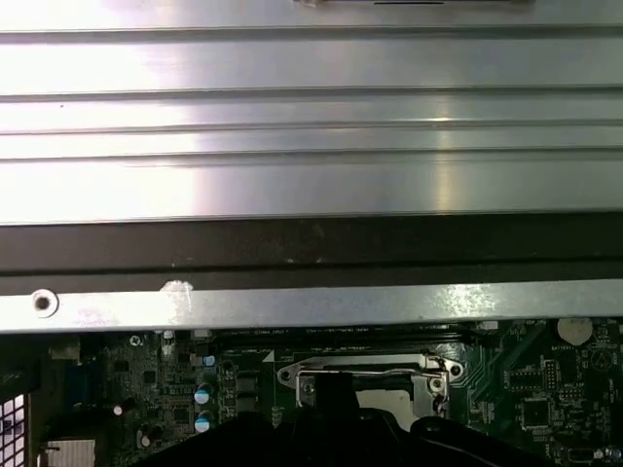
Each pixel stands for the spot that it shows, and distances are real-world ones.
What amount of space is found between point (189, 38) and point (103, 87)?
0.06 metres

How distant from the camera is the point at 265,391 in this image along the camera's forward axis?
0.699 ft

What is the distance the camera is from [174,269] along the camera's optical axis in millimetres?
66

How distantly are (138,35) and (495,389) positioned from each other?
0.974 ft

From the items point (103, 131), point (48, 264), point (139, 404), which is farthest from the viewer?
point (103, 131)

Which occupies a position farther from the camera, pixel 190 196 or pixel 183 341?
pixel 190 196

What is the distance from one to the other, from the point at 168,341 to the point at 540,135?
0.26 m

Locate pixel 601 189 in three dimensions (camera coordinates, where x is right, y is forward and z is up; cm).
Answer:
(18.7, 24.5, 3.2)

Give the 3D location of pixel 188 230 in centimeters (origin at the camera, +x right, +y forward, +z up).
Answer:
(-2.0, 6.4, 0.1)

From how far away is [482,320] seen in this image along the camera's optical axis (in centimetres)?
6.6

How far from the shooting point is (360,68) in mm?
234

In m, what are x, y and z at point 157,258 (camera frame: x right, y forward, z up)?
(-0.026, 0.064, -0.003)

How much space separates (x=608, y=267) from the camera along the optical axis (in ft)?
0.22

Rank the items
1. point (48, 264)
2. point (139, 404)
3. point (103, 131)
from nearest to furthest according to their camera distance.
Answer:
point (48, 264) → point (139, 404) → point (103, 131)

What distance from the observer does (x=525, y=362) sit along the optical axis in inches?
8.53

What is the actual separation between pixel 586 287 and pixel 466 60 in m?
0.21

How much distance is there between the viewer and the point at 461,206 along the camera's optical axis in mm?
242

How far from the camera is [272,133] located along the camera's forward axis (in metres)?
0.24

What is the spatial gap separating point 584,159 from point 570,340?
117 millimetres

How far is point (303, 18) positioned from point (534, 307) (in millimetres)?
228

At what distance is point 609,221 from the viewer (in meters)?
0.07

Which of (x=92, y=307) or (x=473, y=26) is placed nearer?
(x=92, y=307)

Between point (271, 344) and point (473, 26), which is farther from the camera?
point (473, 26)
